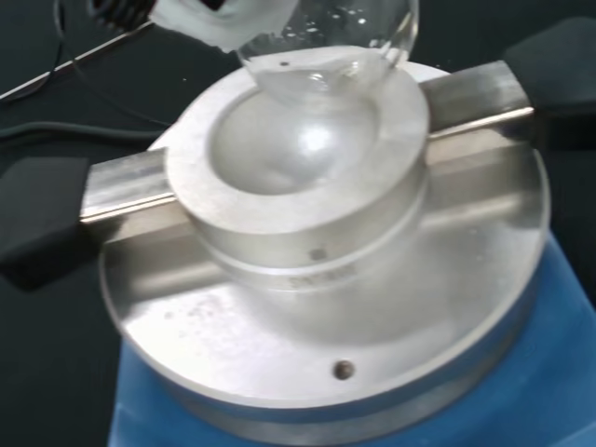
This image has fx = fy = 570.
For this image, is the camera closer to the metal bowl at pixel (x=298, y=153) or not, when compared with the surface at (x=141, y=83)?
yep
